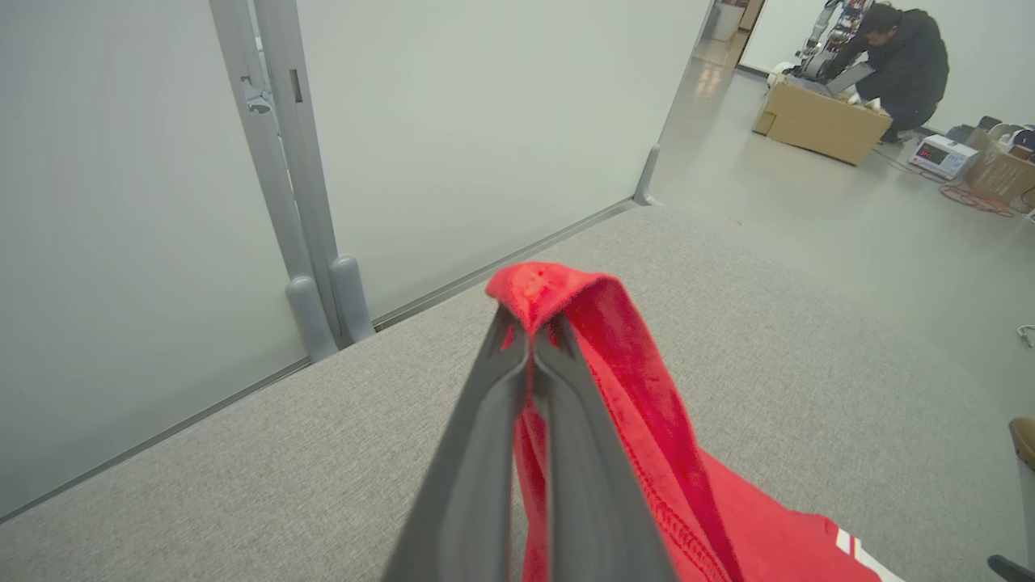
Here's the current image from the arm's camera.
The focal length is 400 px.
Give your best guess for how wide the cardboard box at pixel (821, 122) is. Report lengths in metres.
About 0.29 m, judging by the image.
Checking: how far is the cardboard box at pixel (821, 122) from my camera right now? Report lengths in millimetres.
Estimated at 2135 mm.
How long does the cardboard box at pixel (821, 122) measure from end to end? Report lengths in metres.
Around 0.61 m long.
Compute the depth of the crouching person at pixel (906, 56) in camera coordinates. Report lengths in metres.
Maybe 2.27 m.
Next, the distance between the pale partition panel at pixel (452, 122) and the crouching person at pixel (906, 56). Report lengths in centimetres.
Estimated: 318 cm.
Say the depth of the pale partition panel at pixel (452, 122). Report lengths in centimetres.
Roughly 59 cm.
